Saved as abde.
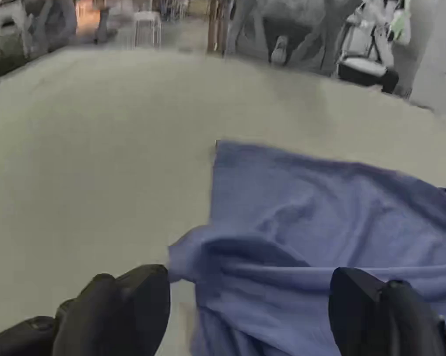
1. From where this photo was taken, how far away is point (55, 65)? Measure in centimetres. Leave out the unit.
69.0
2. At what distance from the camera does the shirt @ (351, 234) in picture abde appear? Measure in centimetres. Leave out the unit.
26.2
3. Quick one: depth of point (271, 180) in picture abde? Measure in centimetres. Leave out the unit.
33.0
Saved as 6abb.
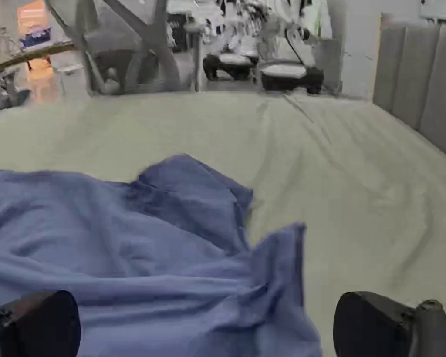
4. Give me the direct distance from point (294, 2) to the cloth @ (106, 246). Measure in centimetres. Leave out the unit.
279.8
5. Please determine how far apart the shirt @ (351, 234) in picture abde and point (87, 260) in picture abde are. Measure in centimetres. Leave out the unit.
28.7
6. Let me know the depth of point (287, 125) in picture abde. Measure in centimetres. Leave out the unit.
47.8
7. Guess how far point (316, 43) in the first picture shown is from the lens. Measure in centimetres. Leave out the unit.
81.8
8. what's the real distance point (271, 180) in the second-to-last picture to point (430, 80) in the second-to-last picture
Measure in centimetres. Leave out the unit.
324.6
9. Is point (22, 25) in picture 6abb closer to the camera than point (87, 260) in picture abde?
no
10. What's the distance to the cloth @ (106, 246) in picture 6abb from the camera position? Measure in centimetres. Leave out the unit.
25.8
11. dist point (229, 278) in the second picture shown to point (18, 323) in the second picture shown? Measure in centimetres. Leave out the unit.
18.2
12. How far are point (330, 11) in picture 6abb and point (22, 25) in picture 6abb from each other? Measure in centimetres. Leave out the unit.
776.6
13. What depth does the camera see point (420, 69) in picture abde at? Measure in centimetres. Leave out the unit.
212.9
